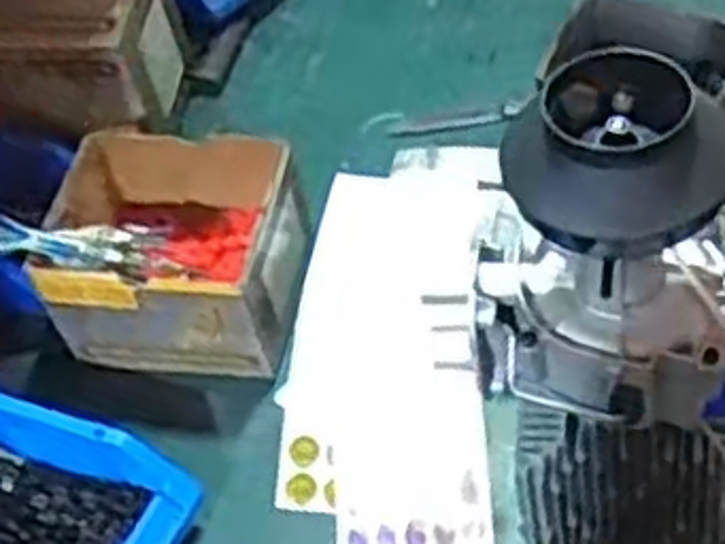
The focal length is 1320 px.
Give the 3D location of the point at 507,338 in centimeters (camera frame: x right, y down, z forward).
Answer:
(7.4, 3.4, 67.3)

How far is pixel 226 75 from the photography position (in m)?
1.130

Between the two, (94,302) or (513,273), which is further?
(94,302)

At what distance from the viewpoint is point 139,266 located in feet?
2.863

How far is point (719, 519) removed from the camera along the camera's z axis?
28.07 inches

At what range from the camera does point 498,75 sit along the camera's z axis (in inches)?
42.02

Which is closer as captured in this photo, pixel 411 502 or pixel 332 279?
pixel 411 502

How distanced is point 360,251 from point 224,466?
0.562 feet

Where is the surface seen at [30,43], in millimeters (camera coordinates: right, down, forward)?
(-231, -161, 975)

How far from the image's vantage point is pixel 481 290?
66.1cm

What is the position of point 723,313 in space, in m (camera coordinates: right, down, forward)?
(0.178, 0.020, 0.633)

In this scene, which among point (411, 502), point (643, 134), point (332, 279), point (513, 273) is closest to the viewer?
point (643, 134)

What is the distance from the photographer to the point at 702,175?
55.4 cm

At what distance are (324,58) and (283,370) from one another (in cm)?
33.9

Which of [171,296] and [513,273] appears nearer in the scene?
[513,273]

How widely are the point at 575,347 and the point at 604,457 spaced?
7.9 centimetres

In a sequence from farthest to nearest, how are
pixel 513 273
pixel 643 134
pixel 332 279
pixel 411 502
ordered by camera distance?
pixel 332 279
pixel 411 502
pixel 513 273
pixel 643 134

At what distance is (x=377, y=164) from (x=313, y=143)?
5.4 centimetres

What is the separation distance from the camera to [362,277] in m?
0.908

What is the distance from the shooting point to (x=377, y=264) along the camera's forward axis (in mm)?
908

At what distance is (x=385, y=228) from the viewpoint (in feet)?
3.012

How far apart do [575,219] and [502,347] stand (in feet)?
0.436

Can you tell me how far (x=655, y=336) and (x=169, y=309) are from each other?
0.370 m
